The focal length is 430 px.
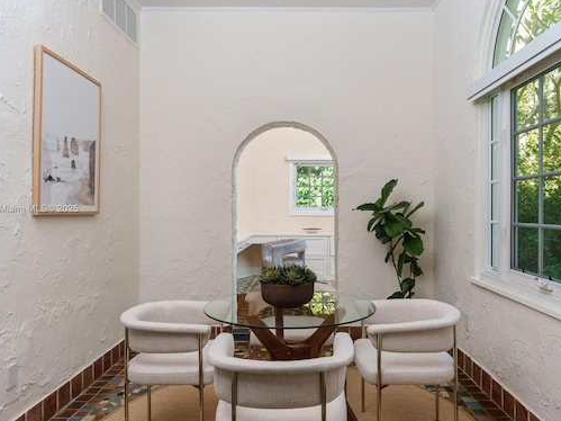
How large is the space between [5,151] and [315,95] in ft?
8.54

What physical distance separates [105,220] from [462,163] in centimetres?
283

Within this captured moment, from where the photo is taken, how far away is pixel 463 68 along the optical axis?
3.24m

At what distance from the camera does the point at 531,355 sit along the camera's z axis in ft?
7.61

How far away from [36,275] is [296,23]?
10.0 ft

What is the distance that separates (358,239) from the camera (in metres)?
4.04

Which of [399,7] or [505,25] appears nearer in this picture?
[505,25]

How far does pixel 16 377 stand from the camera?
2.38 m

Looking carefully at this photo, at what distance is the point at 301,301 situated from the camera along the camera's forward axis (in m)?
2.28

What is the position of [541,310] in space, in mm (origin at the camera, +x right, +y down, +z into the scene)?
(1369, 522, 2197)

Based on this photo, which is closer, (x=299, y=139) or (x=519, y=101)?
(x=519, y=101)

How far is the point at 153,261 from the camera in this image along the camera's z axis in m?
4.08

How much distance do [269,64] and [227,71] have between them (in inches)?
15.7

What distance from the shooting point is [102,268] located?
11.0ft

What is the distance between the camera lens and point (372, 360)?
91.5 inches

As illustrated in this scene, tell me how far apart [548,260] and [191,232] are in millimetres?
2911

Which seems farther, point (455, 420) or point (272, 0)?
point (272, 0)

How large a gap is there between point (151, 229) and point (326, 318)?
241 centimetres

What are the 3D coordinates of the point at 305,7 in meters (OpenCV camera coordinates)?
(0.23, -1.91, 4.00)

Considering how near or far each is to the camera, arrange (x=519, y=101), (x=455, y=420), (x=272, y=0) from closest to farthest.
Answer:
(x=455, y=420), (x=519, y=101), (x=272, y=0)

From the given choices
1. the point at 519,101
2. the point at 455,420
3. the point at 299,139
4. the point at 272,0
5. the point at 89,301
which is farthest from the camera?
the point at 299,139

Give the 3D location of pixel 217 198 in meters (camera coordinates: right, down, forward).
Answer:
(-0.59, -0.11, 4.06)

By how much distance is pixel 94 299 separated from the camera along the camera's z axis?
10.6 feet
